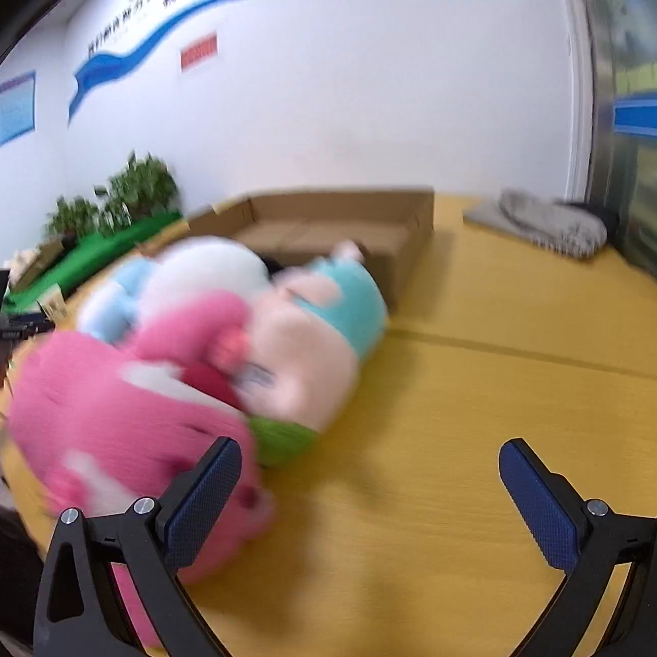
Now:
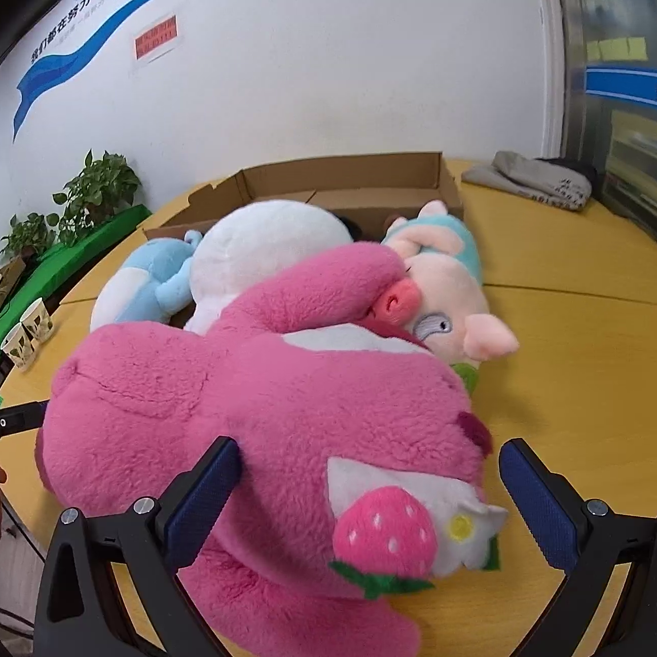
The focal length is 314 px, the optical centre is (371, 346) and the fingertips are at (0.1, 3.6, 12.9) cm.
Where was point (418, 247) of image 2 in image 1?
[288, 298]
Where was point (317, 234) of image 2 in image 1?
[222, 276]
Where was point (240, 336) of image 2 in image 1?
[123, 359]
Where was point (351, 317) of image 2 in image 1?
[190, 358]
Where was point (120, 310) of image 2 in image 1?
[92, 317]
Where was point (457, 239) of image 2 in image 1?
[334, 291]
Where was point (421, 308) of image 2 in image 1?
[248, 359]
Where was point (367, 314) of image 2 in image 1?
[202, 358]
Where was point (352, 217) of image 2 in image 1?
[279, 258]
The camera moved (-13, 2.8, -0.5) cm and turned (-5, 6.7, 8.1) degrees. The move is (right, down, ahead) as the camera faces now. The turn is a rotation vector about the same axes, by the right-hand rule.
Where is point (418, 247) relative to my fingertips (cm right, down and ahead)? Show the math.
Match in image 1: (288, 298)
Lens distortion: small
Without the rotation = (288, 298) rotated by (5, -6.7, -8.1) degrees = (237, 283)
Parallax in x = 237 - 418 = -181 px
Pixels from centre = 237 - 371 = -134 px
Depth = (focal length * move right - pixels from centre * move ahead) / parallax = (314 * (-13) - (-134) * (-0.5)) / (-181) = (-4082 - 67) / (-181) = -4149 / (-181) = 22.9 cm
Right of the camera: about 3.6 cm
Down from the camera: about -7.6 cm
From the fingertips = (right, down, depth) - fingertips = (3.6, -7.6, 22.9) - (0.1, 3.6, 12.9) = (3.5, -11.2, 10.0) cm
Between the fingers? no
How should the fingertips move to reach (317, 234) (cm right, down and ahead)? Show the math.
Match in image 1: (222, 276)
Lens distortion: too large to triangulate
Depth by eye: about 23.7 cm
Right of the camera: about -4.3 cm
Down from the camera: about -8.9 cm
From the fingertips = (right, down, depth) - fingertips = (-4.3, -8.9, 23.7) - (0.1, 3.6, 12.9) = (-4.4, -12.5, 10.8) cm
Between the fingers? no
